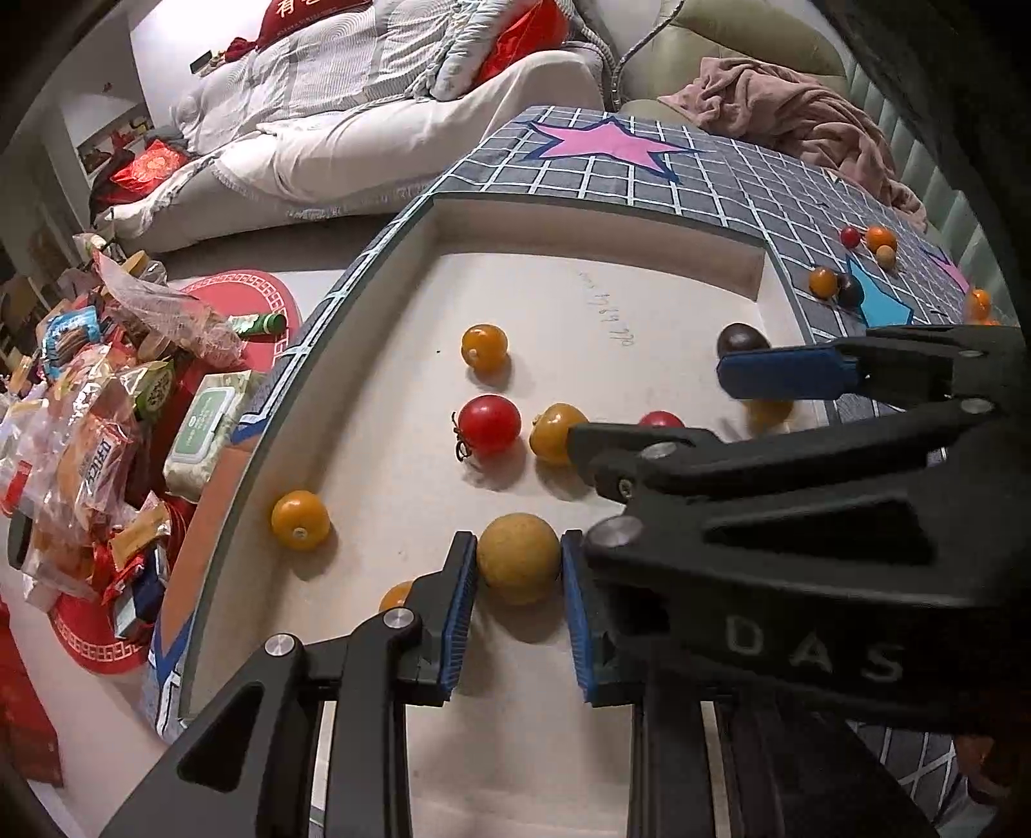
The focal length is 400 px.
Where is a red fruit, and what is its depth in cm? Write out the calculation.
Position in the image: (488, 423)
Edge pixels: (455, 430), (521, 420)
Size in pixels = sqrt((521 - 455)^2 + (430 - 420)^2) = 67 px
Actual size: about 2.3 cm
Distance = focal length * actual size / size in pixels = 400 * 2.3 / 67 = 13.7 cm
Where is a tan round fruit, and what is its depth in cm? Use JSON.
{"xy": [517, 548], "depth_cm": 10.7}
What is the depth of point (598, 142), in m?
0.35
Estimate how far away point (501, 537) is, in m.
0.11
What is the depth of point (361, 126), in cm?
78.7
